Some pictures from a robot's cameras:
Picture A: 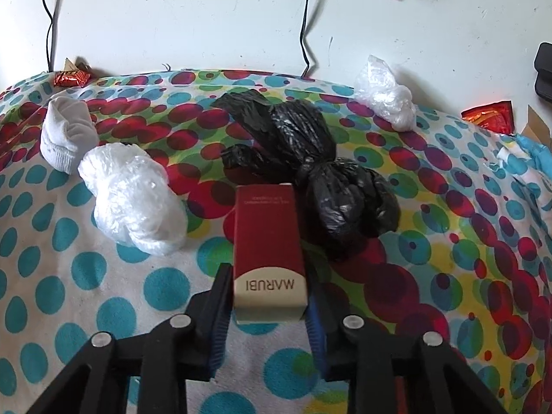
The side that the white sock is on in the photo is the left.
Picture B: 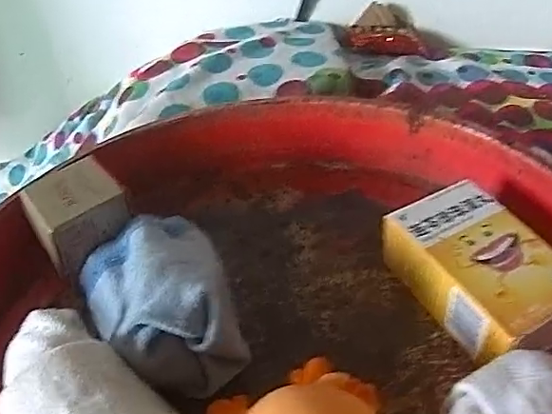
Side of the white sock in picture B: right.
